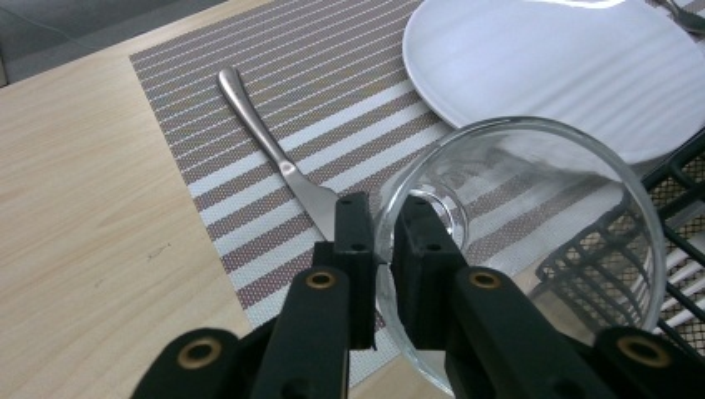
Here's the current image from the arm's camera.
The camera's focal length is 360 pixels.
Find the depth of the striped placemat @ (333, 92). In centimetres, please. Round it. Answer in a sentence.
Relative to the camera, the striped placemat @ (333, 92) sits at a depth of 26 centimetres.

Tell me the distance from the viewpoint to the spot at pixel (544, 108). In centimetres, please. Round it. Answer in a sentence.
The camera sees the spot at pixel (544, 108) at a depth of 24 centimetres.

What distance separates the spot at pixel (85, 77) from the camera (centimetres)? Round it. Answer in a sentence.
From where the picture was taken, the spot at pixel (85, 77) is about 28 centimetres away.

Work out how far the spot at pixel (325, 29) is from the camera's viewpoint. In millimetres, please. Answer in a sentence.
Along the camera's viewing axis, the spot at pixel (325, 29) is 300 millimetres out.

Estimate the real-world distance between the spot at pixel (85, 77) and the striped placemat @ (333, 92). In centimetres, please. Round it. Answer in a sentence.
Measured point to point, the spot at pixel (85, 77) and the striped placemat @ (333, 92) are 20 centimetres apart.

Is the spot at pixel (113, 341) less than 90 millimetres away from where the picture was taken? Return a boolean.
False

